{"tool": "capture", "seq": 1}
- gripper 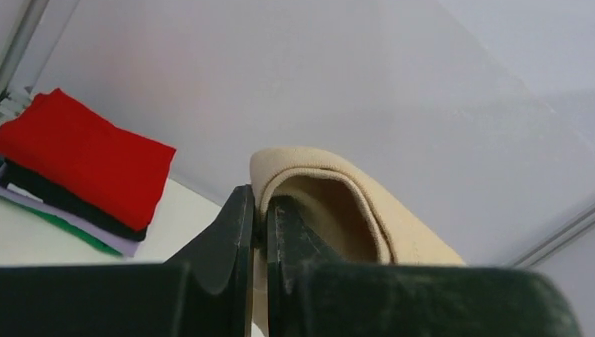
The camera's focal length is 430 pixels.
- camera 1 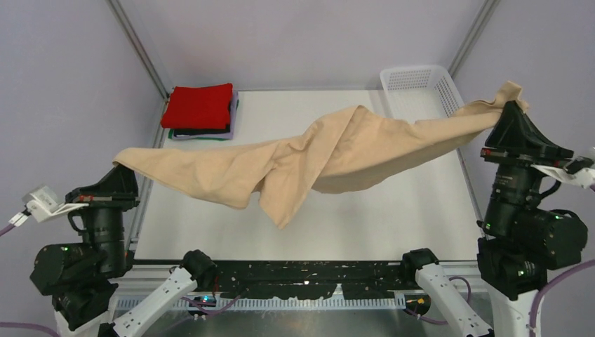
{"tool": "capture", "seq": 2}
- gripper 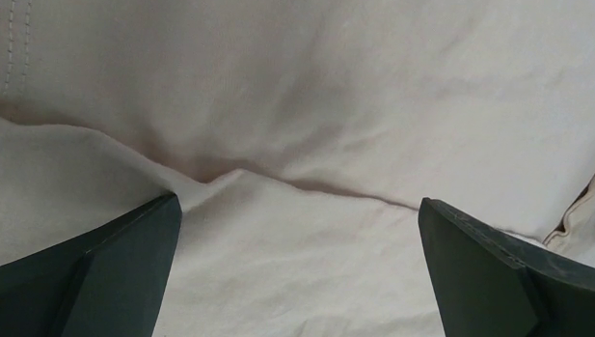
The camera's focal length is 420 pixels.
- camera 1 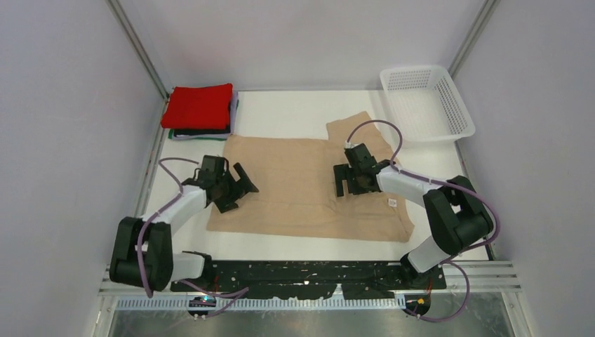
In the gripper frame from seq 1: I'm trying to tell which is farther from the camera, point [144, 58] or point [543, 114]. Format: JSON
{"estimate": "point [543, 114]"}

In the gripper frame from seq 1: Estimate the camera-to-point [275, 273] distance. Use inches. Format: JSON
{"estimate_in": 3.1}

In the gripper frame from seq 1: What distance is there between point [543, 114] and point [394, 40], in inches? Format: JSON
{"estimate_in": 14.4}

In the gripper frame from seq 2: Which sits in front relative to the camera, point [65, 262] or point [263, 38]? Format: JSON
{"estimate": "point [65, 262]"}

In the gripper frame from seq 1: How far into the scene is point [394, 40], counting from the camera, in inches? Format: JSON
{"estimate_in": 31.3}

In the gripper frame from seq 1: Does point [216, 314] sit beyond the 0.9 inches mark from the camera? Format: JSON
{"estimate": true}

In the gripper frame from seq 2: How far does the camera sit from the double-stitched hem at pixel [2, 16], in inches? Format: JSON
{"estimate_in": 4.0}

